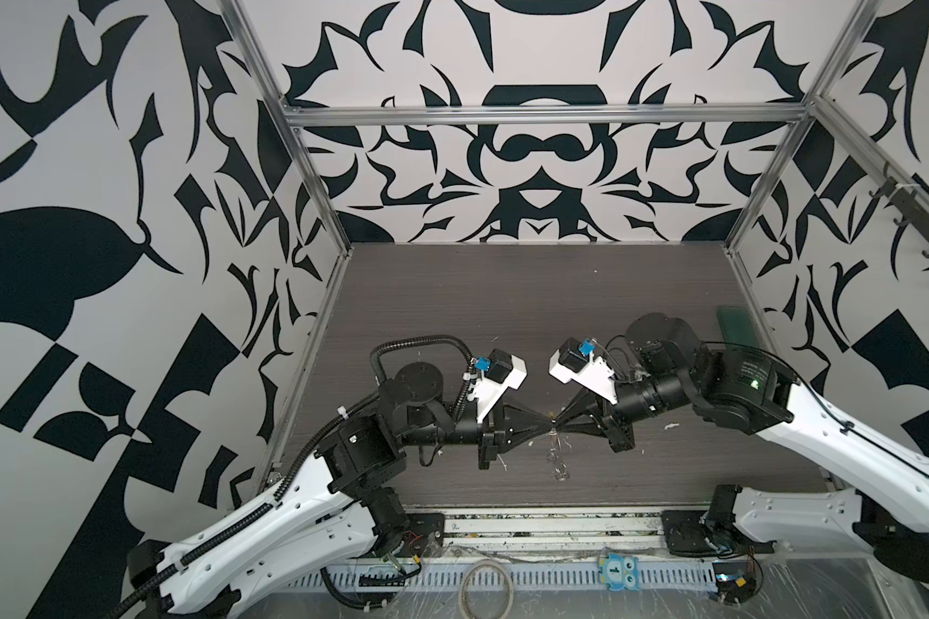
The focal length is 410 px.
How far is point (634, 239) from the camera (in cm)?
127.2
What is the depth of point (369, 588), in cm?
73.7
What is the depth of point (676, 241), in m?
1.276
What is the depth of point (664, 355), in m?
0.459
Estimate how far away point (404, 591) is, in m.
0.701
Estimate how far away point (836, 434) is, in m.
0.413
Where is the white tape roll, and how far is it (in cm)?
(485, 561), 72.4 cm
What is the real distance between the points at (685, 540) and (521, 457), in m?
0.333
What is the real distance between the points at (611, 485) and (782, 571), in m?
0.314
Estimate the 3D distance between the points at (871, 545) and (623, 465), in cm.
42.0
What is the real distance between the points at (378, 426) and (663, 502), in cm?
58.2
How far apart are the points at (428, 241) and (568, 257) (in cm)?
43.1
